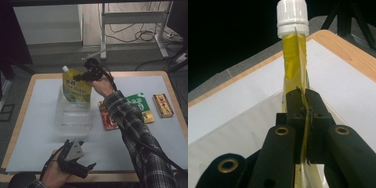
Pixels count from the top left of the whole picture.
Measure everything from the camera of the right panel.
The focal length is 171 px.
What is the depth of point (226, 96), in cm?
37.0
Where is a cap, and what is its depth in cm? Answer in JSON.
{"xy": [291, 18], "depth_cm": 9.5}
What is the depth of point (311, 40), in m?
0.424
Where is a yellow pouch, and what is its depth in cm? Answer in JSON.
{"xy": [295, 70], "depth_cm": 11.1}
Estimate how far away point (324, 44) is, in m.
0.423
